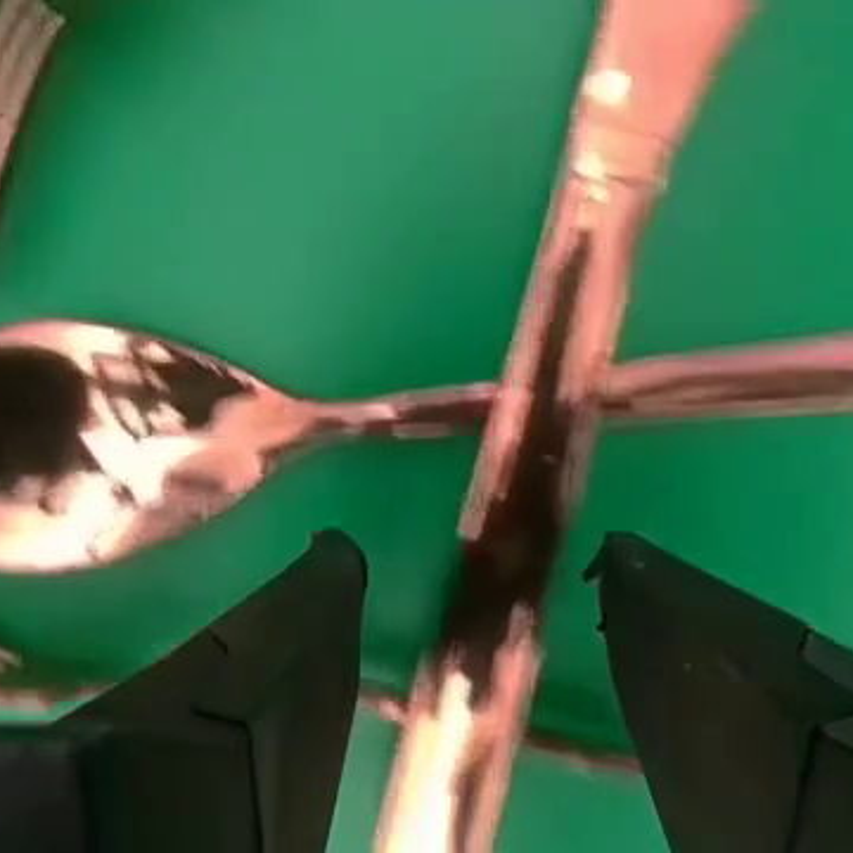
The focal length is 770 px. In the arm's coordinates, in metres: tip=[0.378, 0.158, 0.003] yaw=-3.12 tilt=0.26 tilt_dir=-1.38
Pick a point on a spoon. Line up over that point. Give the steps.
Spoon: pixel (65, 446)
Where the gripper would land: (493, 566)
Offset right in the image ≈ -0.057 m
Offset up in the image ≈ 0.018 m
Image right, in the arm's axes = (cos(yaw), sin(yaw)) = (cos(-3.12), sin(-3.12)) = (-1.000, -0.022)
Image up, in the arm's axes = (-sin(yaw), cos(yaw)) = (0.022, -1.000)
Move = offset right × image right + offset up × image up = -0.057 × (-1.000, -0.022) + 0.018 × (0.022, -1.000) = (0.057, -0.017) m
New position = tip + move = (0.378, 0.158) + (0.057, -0.017) = (0.435, 0.141) m
Distance to move = √(0.057² + (-0.017)²) = 0.059 m
Lined up before the move (within 0.02 m)? 0.059 ≥ 0.02, so no
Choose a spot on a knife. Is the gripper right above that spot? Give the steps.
Knife: pixel (536, 451)
Where the gripper would land: (493, 566)
Offset right in the image ≈ 0.005 m
Offset up in the image ≈ 0.017 m
Image right, in the arm's axes = (cos(yaw), sin(yaw)) = (cos(-3.12), sin(-3.12)) = (-1.000, -0.022)
Image up, in the arm's axes = (-sin(yaw), cos(yaw)) = (0.022, -1.000)
Move = offset right × image right + offset up × image up = 0.005 × (-1.000, -0.022) + 0.017 × (0.022, -1.000) = (-0.005, -0.017) m
New position = tip + move = (0.378, 0.158) + (-0.005, -0.017) = (0.373, 0.141) m
Distance to move = √((-0.005)² + (-0.017)²) = 0.018 m
Lined up (within 0.02 m)? 0.018 < 0.02, so yes
